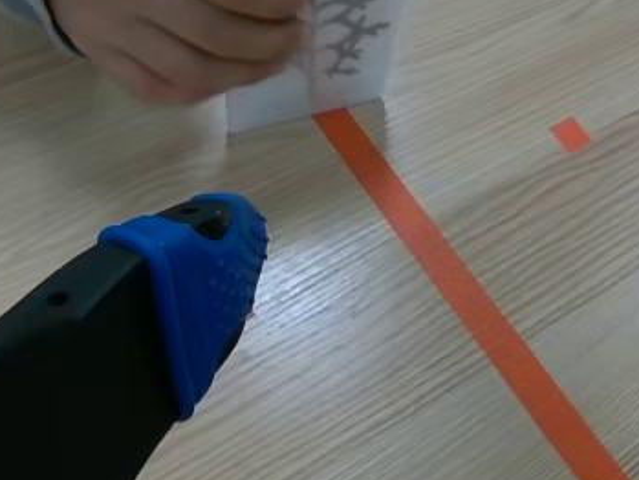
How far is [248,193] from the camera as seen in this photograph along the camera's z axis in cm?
37.5

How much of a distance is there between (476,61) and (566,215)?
116 millimetres

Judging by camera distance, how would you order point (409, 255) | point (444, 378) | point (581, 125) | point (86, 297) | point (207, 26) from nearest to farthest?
point (86, 297) → point (207, 26) → point (444, 378) → point (409, 255) → point (581, 125)

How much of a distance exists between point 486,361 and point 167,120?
0.210 metres

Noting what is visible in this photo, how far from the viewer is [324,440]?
12.43 inches

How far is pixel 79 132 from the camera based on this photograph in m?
0.390

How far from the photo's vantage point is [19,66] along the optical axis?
0.410 metres

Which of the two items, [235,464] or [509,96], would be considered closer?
[235,464]

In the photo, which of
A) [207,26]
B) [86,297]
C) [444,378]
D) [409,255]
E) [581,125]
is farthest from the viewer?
[581,125]

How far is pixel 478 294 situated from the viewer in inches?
13.80

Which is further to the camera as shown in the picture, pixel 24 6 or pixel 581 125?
pixel 581 125

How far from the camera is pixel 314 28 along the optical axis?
1.128 feet

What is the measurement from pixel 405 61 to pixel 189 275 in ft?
1.134

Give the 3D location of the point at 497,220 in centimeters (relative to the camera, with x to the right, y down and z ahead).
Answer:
(9.4, -1.0, 37.3)

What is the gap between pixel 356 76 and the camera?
1.259ft

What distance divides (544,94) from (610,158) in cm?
5.7

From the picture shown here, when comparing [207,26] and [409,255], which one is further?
[409,255]

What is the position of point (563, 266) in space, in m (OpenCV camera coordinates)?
(0.126, 0.014, 0.360)

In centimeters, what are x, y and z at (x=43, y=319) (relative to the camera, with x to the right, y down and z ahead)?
(-3.1, 0.9, 8.6)

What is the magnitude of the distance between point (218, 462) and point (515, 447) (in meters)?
0.128

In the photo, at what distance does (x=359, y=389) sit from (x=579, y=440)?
0.102 m

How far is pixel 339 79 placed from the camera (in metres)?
0.382

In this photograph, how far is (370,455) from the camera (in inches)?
12.32
